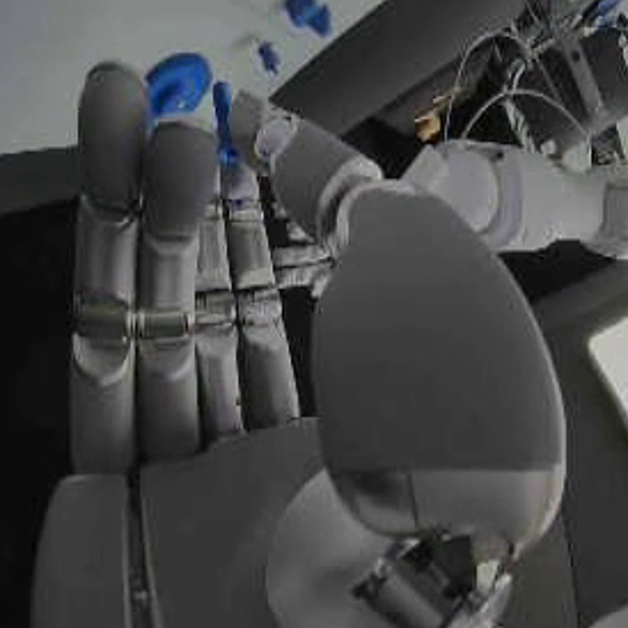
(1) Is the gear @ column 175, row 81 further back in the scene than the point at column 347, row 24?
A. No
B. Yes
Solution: A.
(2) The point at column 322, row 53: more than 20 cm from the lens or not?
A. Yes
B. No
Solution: A.
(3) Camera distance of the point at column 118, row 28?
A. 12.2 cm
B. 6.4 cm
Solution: A.
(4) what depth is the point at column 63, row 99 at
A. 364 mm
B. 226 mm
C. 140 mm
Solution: C.
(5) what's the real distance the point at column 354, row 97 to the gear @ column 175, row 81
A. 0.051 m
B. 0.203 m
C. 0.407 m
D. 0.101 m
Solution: C.
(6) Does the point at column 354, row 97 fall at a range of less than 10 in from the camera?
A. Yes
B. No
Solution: B.
